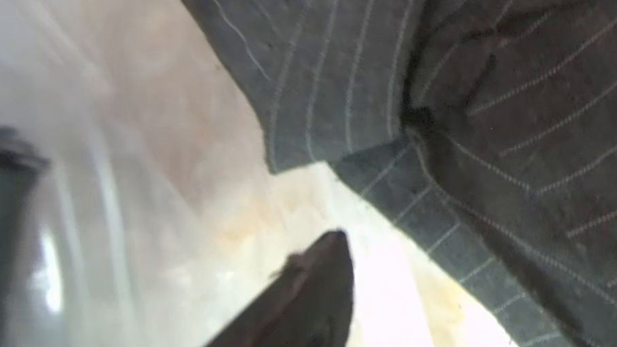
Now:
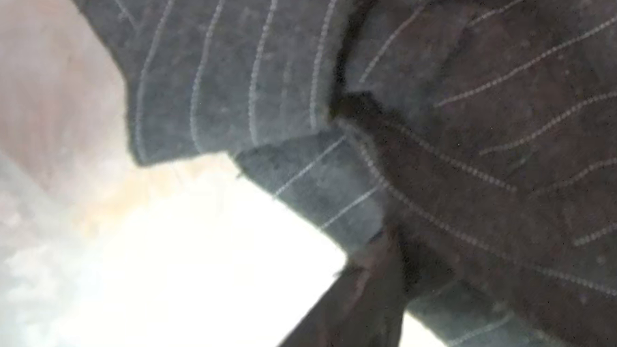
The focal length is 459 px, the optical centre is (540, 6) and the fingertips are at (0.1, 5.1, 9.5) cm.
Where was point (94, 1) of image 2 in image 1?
[235, 58]
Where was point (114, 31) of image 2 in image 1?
[249, 79]
